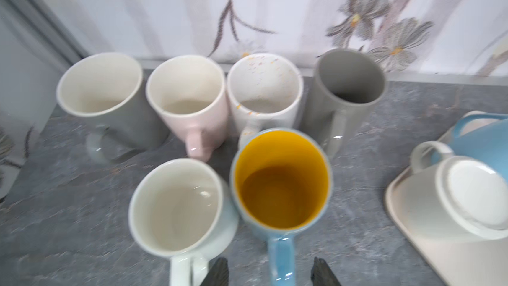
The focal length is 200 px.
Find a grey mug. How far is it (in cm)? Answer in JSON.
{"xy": [351, 67], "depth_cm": 23.9}
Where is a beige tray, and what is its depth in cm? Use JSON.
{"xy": [495, 274], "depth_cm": 24.5}
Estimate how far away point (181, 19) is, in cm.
32.3
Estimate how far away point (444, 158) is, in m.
0.222
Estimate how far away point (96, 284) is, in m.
0.216
